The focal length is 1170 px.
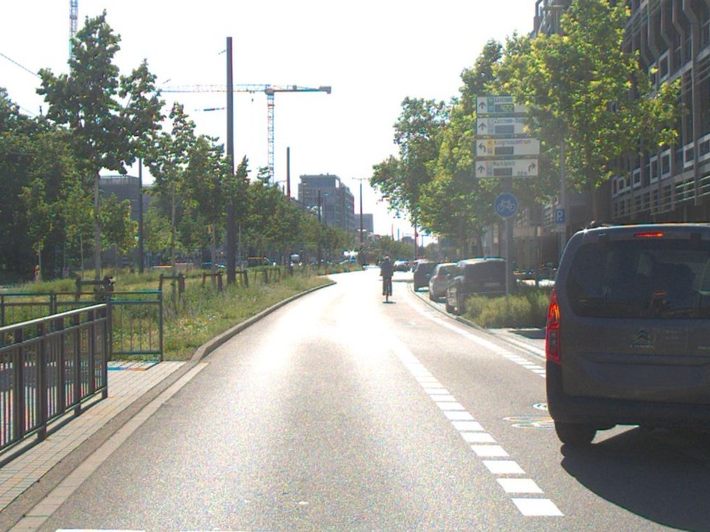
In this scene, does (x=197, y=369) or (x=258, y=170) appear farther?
(x=258, y=170)

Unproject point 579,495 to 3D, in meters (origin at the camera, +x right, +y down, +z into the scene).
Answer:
(1.46, 1.42, 7.61)

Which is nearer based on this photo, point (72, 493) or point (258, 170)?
point (72, 493)

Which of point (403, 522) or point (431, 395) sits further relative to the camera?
point (431, 395)

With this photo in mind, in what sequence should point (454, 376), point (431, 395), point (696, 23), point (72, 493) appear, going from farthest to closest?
point (696, 23)
point (454, 376)
point (431, 395)
point (72, 493)

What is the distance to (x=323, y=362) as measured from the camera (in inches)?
674

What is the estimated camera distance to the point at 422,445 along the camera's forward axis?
9.44 m

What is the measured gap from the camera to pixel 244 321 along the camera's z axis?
27.4 meters

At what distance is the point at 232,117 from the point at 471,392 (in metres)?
33.3

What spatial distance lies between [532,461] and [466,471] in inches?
28.3

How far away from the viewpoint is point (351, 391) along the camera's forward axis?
13.2m

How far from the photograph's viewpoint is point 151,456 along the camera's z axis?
8824 mm

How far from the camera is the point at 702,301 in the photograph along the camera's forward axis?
865 cm

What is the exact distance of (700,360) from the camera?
8586 millimetres

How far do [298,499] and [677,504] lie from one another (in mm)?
2394

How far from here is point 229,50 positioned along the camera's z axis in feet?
149

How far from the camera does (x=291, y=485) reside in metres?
7.83

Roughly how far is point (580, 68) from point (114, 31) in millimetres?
14186

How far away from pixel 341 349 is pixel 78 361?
9043 mm

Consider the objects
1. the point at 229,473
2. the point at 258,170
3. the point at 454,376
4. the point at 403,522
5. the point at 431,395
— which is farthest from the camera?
the point at 258,170

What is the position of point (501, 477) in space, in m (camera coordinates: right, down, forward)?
(1.03, 1.42, 8.26)

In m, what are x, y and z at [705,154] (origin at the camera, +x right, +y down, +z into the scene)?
(12.89, -3.92, 43.11)

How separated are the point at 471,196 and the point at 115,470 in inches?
1727
